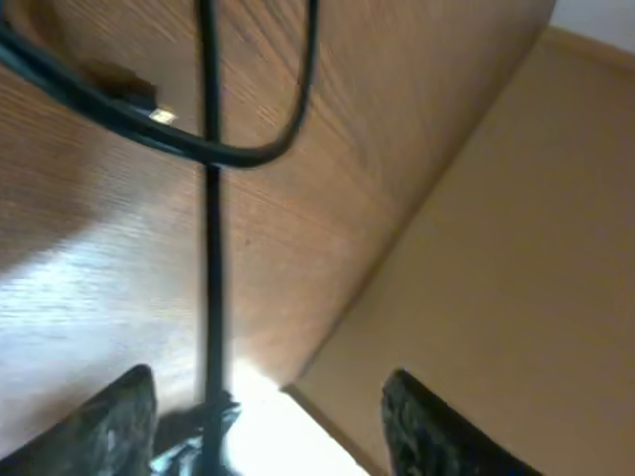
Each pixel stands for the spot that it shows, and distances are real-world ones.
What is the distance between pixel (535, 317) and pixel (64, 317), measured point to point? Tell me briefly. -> From pixel (535, 317) to pixel (64, 317) it is 0.740 metres.
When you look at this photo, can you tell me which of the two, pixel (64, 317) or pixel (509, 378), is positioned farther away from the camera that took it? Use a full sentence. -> Of pixel (64, 317) and pixel (509, 378), the one sitting further away is pixel (509, 378).
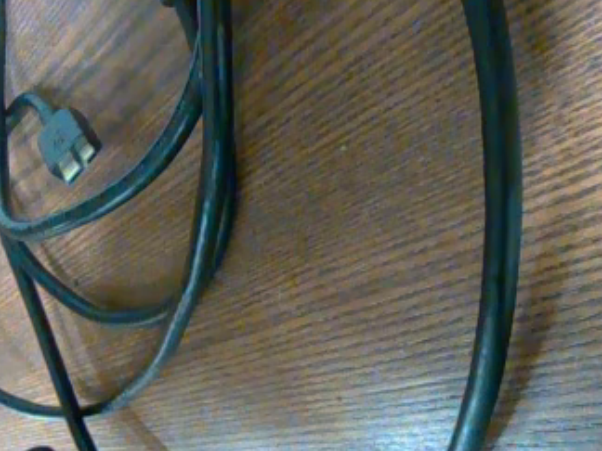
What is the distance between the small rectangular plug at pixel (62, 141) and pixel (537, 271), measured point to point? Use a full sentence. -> From the small rectangular plug at pixel (62, 141) to pixel (537, 271) it is 0.156 metres.
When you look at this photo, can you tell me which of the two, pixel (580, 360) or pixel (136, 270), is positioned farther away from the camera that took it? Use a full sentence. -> Of pixel (580, 360) and pixel (136, 270), the one sitting further away is pixel (136, 270).
